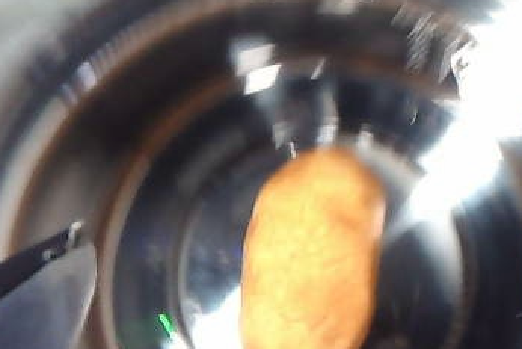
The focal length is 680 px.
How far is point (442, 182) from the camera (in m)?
0.313
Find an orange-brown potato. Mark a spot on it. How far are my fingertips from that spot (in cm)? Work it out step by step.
Where the fingertips would meet: at (334, 242), depth ≈ 13.4 cm
Orange-brown potato: at (310, 265), depth ≈ 24.2 cm
Forward = object depth − fingertip depth = 24.2 − 13.4 = 10.8 cm
Right of the fingertips ≈ -0.9 cm
Down from the fingertips ≈ 2.9 cm
Straight-line distance = √(forward² + right² + down²) = √(10.8² + (-0.9)² + 2.9²) = 11.2 cm
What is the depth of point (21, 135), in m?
0.239
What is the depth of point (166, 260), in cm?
31.1
